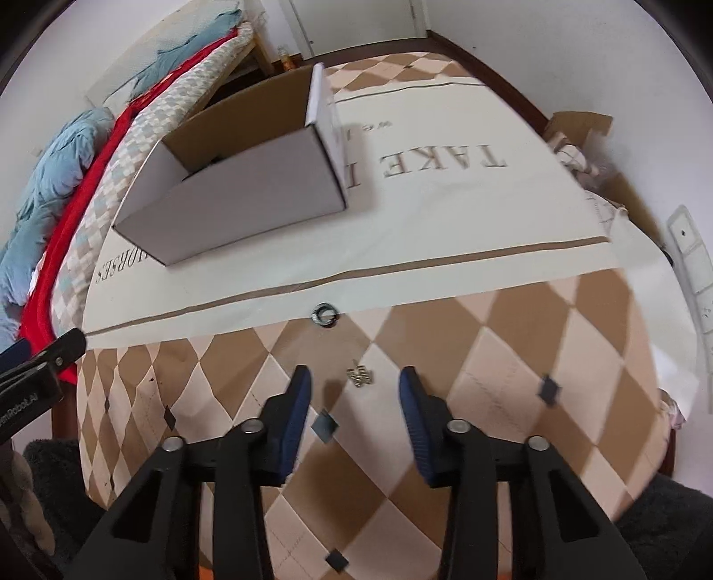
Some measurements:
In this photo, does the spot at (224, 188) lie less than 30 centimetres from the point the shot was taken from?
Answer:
yes
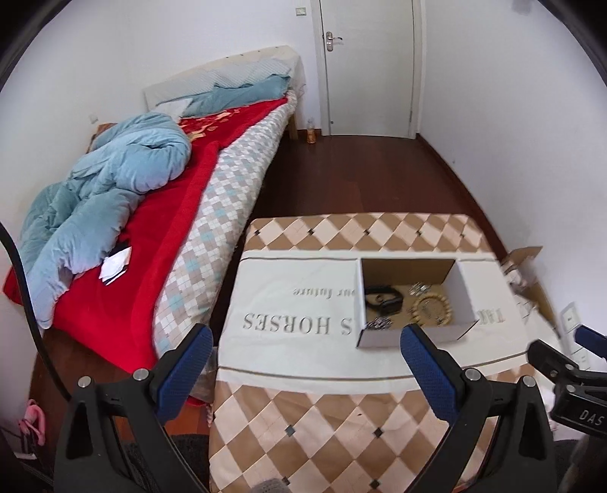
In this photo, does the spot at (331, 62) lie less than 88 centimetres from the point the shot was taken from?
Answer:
no
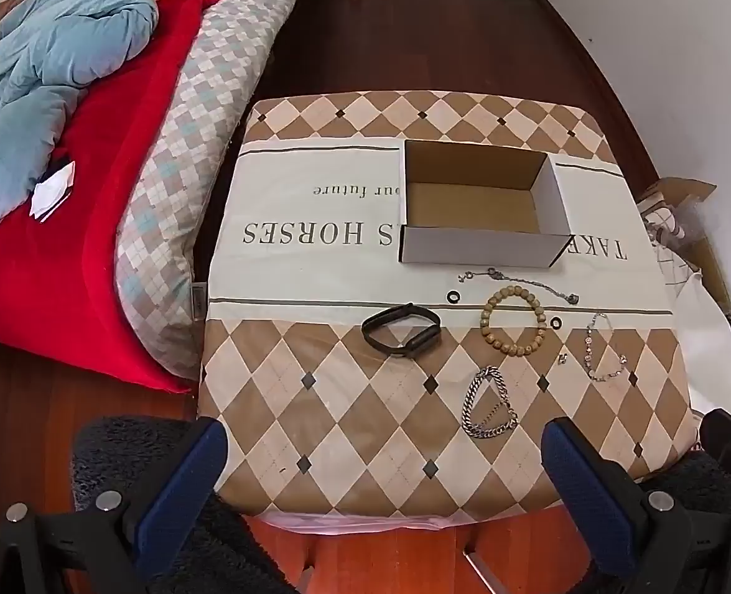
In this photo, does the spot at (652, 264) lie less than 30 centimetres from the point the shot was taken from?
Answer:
no
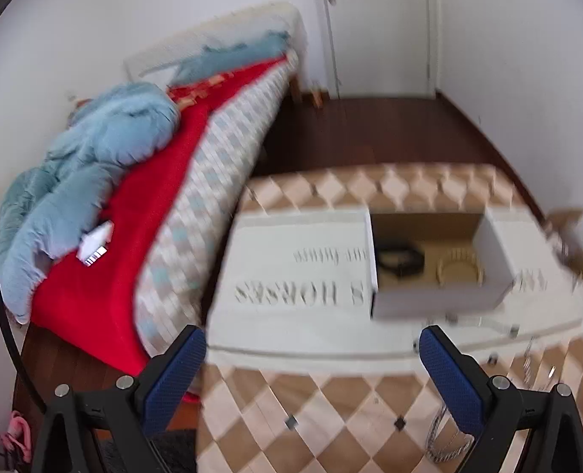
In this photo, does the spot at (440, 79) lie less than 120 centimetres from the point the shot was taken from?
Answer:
no
